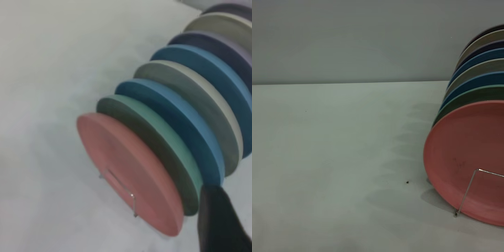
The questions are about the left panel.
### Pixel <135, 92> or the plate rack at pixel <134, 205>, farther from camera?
plate rack at pixel <134, 205>

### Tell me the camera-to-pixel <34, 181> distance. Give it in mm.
528

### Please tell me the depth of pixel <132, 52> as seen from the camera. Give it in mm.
630

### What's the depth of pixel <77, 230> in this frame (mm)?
501

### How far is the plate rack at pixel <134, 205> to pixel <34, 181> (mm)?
170

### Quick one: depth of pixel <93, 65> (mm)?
616

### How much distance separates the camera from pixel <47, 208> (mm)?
512

